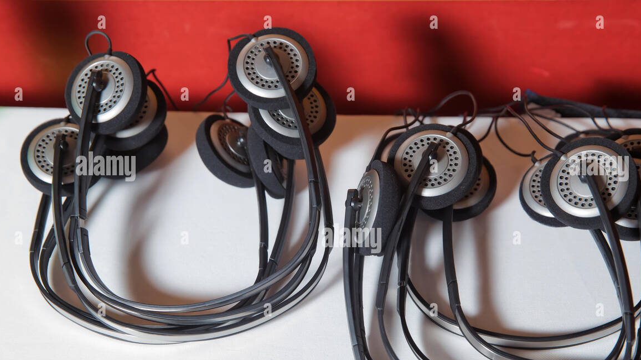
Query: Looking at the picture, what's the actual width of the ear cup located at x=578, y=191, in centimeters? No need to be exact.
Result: 5 cm
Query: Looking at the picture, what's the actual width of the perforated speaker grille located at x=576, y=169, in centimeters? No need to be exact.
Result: 3 cm
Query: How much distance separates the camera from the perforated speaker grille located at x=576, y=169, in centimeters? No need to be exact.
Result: 43 cm
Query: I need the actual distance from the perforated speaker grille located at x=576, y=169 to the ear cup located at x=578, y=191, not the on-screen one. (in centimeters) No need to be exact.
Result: 1 cm
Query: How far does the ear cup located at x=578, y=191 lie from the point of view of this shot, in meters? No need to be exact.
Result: 0.43 m
